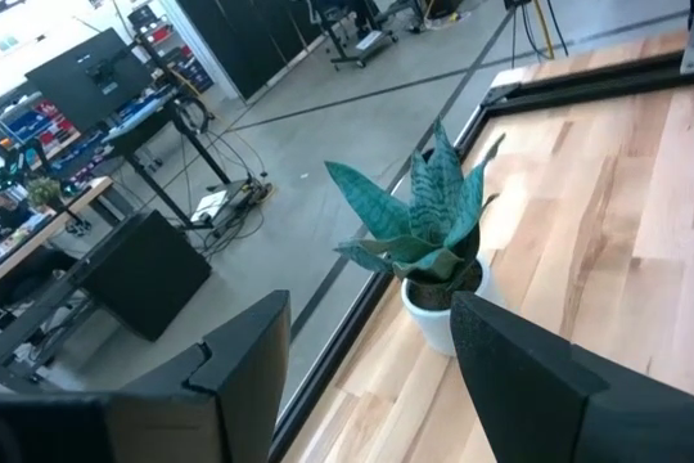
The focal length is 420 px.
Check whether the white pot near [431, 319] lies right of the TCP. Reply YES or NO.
YES
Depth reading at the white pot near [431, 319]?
Approx. 422 mm
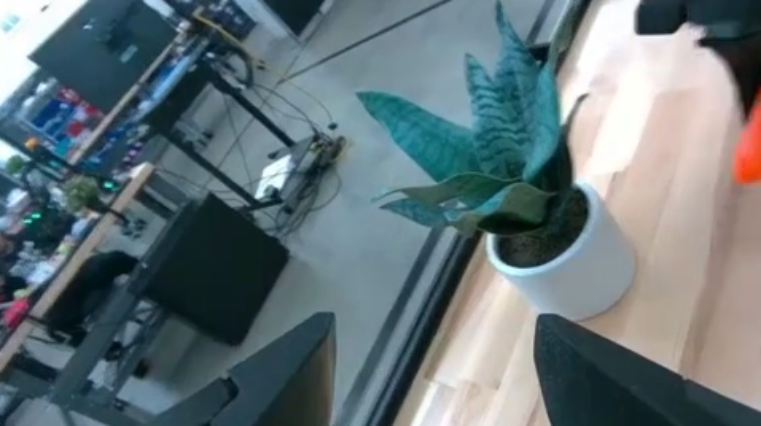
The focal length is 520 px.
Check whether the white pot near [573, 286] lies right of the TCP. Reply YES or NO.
YES
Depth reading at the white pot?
Approx. 393 mm
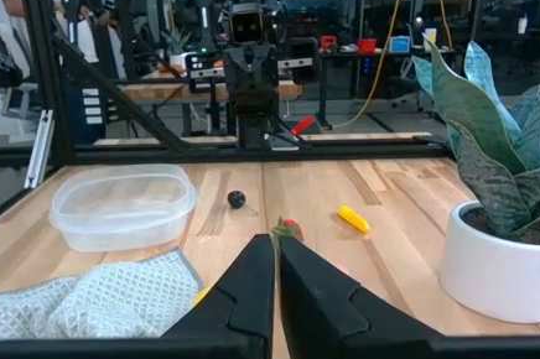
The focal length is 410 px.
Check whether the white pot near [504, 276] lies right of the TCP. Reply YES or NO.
YES
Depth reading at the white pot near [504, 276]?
Approx. 330 mm
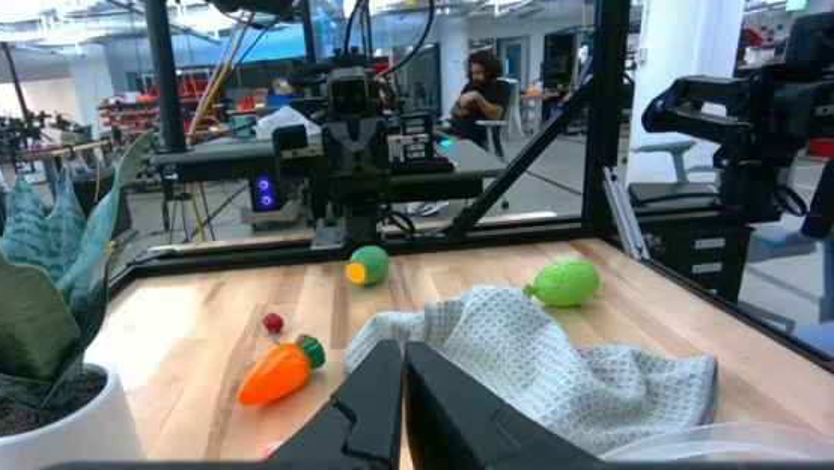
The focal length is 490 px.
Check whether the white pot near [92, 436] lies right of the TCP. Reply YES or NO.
NO
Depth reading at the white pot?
Approx. 368 mm
